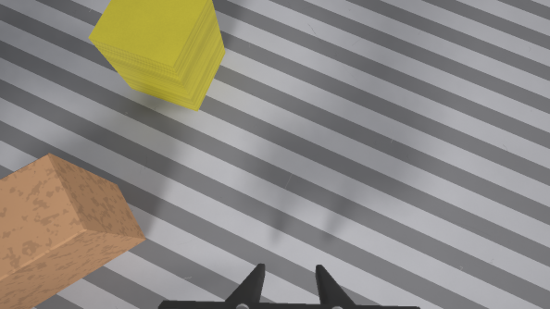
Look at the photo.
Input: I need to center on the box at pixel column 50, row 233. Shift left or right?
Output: left
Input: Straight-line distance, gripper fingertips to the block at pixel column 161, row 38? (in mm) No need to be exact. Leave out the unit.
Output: 144
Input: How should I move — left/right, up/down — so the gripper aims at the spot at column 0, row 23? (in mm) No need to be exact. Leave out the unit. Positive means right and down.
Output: -213, -155
